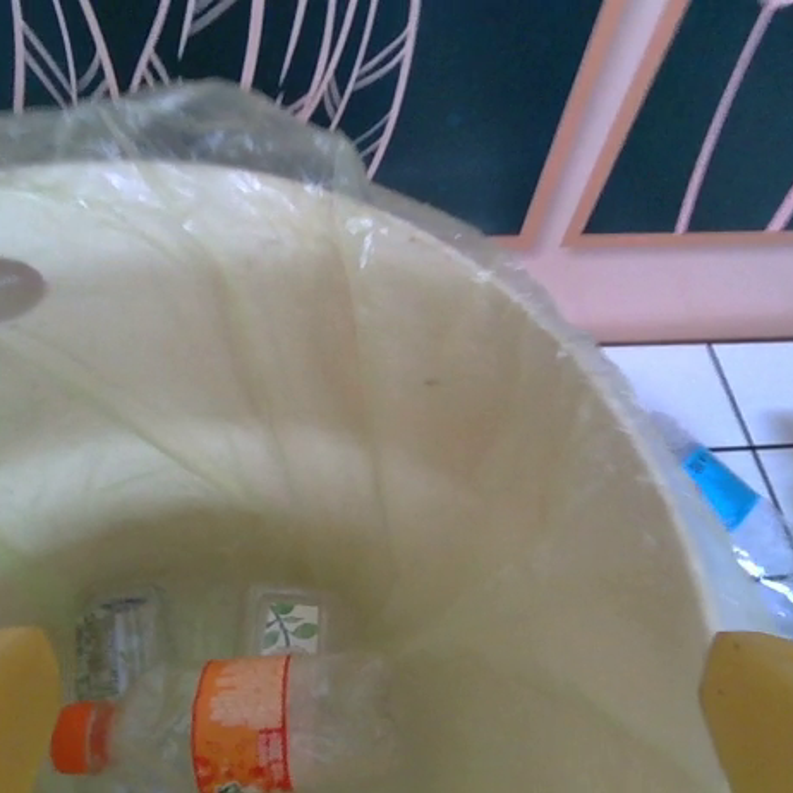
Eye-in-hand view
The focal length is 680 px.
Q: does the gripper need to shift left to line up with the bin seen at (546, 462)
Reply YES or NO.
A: NO
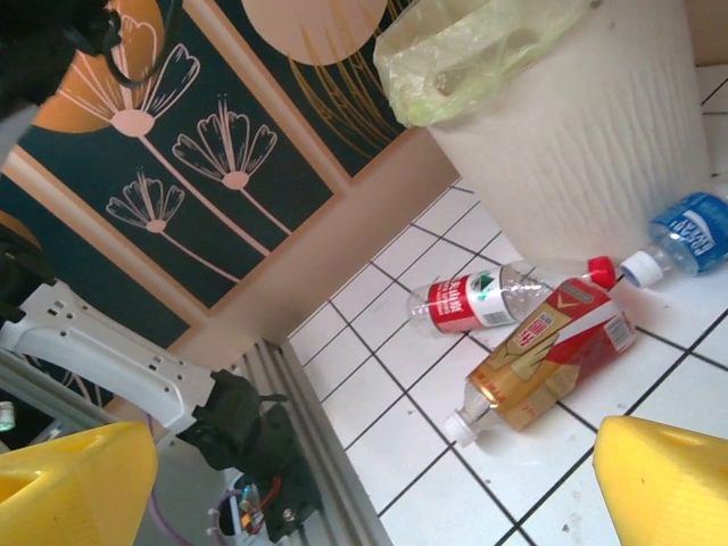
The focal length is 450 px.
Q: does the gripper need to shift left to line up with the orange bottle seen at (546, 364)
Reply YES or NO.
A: NO
